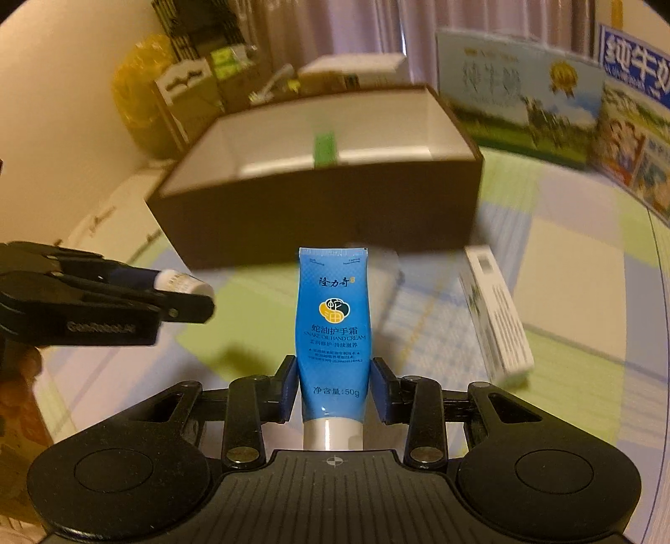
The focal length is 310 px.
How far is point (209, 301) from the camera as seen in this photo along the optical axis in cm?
19.6

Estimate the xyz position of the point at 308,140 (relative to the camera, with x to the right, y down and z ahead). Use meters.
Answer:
(-0.042, -0.246, 0.472)

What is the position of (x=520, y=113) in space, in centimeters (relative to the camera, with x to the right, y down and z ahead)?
(29.5, -28.1, 37.4)

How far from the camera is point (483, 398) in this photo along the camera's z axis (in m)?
0.08

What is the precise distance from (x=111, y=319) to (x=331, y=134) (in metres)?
0.41

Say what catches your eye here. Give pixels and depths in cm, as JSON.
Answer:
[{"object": "hand-cream tube", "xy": [334, 318], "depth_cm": 15.6}]

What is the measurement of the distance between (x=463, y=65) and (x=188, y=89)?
1202 millimetres

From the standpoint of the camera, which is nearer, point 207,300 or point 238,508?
point 238,508

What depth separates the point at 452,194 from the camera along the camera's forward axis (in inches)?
10.49

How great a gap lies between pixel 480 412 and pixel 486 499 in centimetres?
3.3

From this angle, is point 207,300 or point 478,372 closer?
point 207,300

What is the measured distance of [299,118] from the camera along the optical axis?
0.44m

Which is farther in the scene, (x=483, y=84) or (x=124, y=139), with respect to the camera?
(x=124, y=139)

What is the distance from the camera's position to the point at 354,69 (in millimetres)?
437

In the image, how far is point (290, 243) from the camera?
1.078 feet

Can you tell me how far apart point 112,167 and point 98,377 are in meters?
1.51

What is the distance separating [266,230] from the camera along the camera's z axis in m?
0.32

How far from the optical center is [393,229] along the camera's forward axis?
0.31 metres
